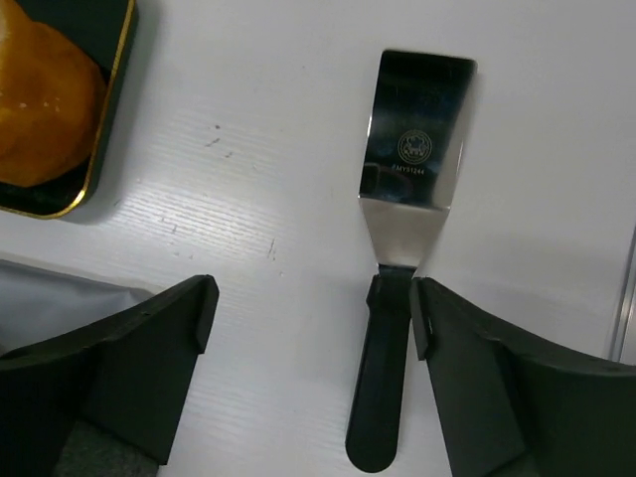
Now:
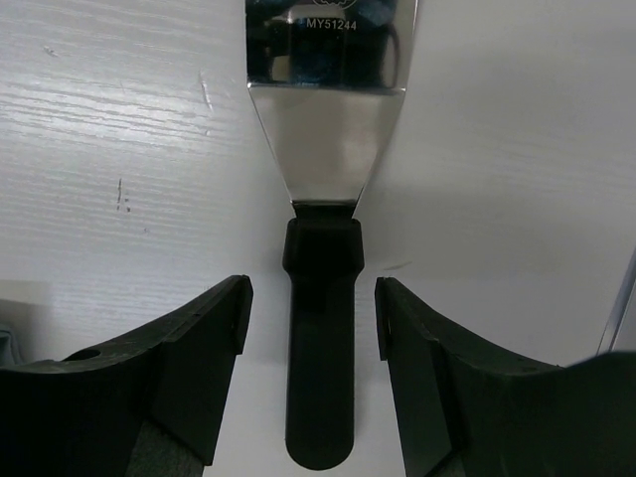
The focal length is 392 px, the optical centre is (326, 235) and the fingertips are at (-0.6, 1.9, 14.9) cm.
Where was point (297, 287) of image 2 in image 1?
[373, 317]
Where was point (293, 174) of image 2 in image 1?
[380, 248]
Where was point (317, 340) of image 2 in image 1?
[381, 358]
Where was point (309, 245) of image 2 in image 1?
[385, 289]
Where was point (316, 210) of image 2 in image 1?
[392, 269]
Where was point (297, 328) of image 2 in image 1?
[368, 347]
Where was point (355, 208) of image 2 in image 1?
[415, 271]
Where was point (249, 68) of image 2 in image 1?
[361, 188]
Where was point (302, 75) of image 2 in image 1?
[390, 194]
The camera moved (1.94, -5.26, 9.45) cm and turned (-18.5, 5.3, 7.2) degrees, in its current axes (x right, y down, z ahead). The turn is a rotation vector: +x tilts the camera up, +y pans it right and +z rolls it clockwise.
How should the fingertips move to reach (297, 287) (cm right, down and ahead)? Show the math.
Same point in image 1: (373, 317)
Lens distortion: small
Corrected for the turn = (373, 317) rotated by (18.5, -5.3, -7.2) degrees = (338, 185)
Disparity in y = 185 − 287 = -102 px
Pixels from centre = 185 − 235 = -50 px
Depth = (focal length × move down − pixels from centre × move ahead) ÷ disparity = (392 × (-5.26) − (-50) × 9.45) ÷ (-102) = (-2061.92 − (-472.5)) ÷ (-102) = -1589.42 ÷ (-102) = 15.6 cm
Right of the camera = (x − centre x) × depth ÷ focal length = (297 − 326) × 15.6 ÷ 392 = -1.2 cm
Down from the camera = (y − centre y) × depth ÷ focal length = (287 − 235) × 15.6 ÷ 392 = 2.1 cm
From the fingertips = (right, down, depth) − fingertips = (-1.2, 2.1, 15.6) − (-0.6, 1.9, 14.9) = (-0.6, 0.2, 0.7) cm
Between the fingers? yes
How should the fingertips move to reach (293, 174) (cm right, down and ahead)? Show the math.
Same point in image 1: (380, 248)
Lens distortion: small
Corrected for the turn = (380, 248) rotated by (18.5, -5.3, -7.2) degrees = (338, 114)
Disparity in y = 114 − 174 = -60 px
Pixels from centre = 114 − 235 = -121 px
Depth = (focal length × move down − pixels from centre × move ahead) ÷ disparity = (392 × (-5.26) − (-121) × 9.45) ÷ (-60) = (-2061.92 − (-1143.45)) ÷ (-60) = -918.47 ÷ (-60) = 15.3 cm
Right of the camera = (x − centre x) × depth ÷ focal length = (293 − 326) × 15.3 ÷ 392 = -1.3 cm
Down from the camera = (y − centre y) × depth ÷ focal length = (174 − 235) × 15.3 ÷ 392 = -2.4 cm
From the fingertips = (right, down, depth) − fingertips = (-1.3, -2.4, 15.3) − (-0.6, 1.9, 14.9) = (-0.7, -4.3, 0.4) cm
Between the fingers? no
